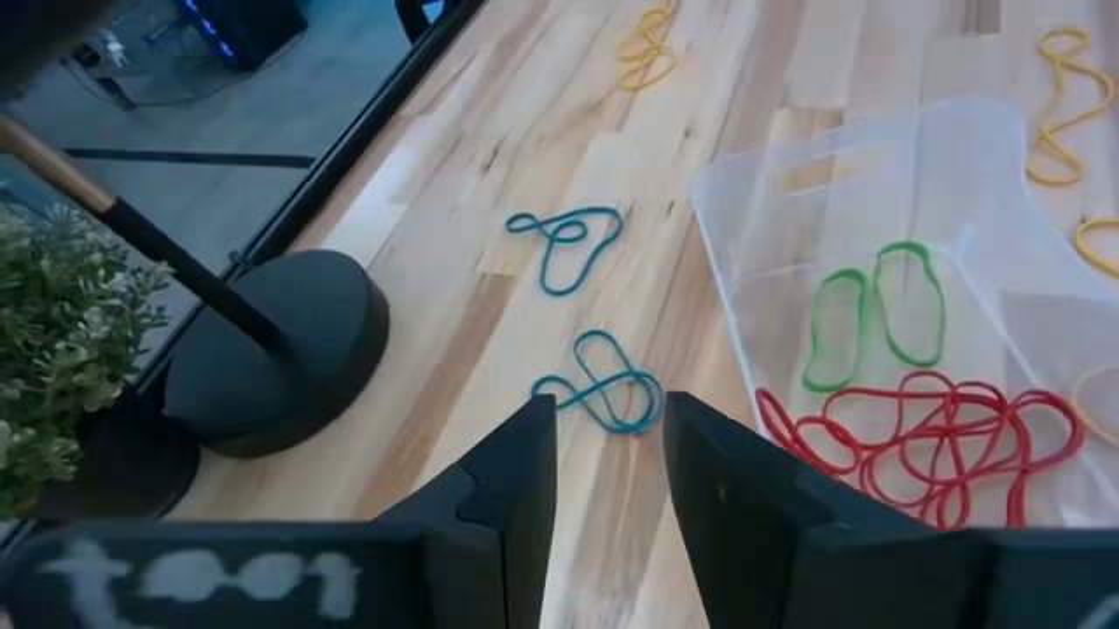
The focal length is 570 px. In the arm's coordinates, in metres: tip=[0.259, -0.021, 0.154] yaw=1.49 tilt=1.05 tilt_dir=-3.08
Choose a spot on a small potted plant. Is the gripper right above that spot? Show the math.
Small potted plant: pixel (98, 462)
Spot straight below the gripper: (681, 610)
Gap right in the image ≈ -0.291 m
Gap up in the image ≈ 0.073 m
Image right, in the arm's axes = (cos(yaw), sin(yaw)) = (cos(1.49), sin(1.49)) = (0.081, 0.997)
Image up, in the arm's axes = (-sin(yaw), cos(yaw)) = (-0.997, 0.081)
Move = gap right × image right + gap up × image up = -0.291 × (0.081, 0.997) + 0.073 × (-0.997, 0.081) = (-0.096, -0.284) m
Target = tip + move = (0.259, -0.021) + (-0.096, -0.284) = (0.163, -0.305) m
Length of the move = √((-0.096)² + (-0.284)²) = 0.300 m
Lined up (within 0.02 m)? 0.300 ≥ 0.02, so no
